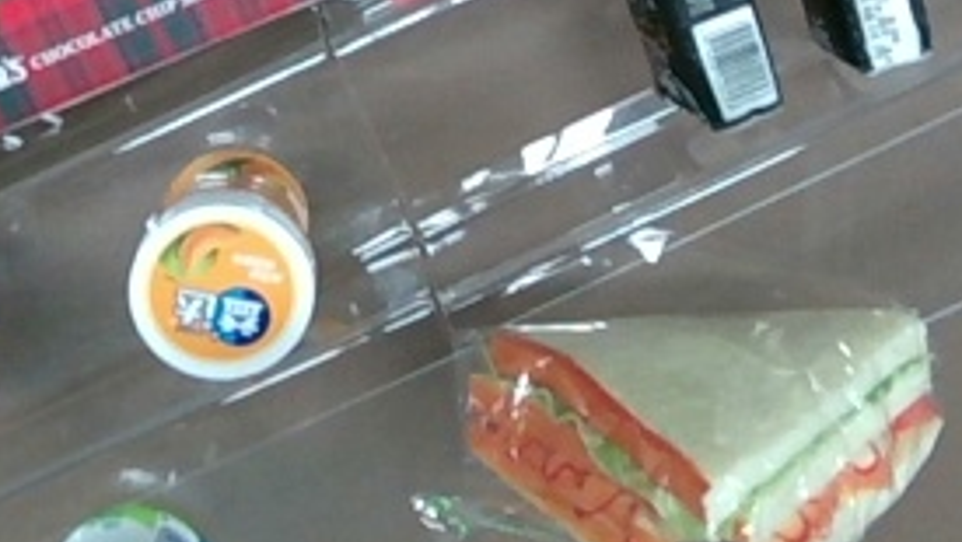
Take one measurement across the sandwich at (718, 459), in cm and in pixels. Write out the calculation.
Real size ~ 13.4 cm
Endpoints: (502, 478), (930, 442)
Size in the image = sqrt((930 - 502)**2 + (478 - 442)**2) = 430 px
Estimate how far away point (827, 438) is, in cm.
36.5
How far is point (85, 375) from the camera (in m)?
0.573
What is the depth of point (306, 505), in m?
0.588
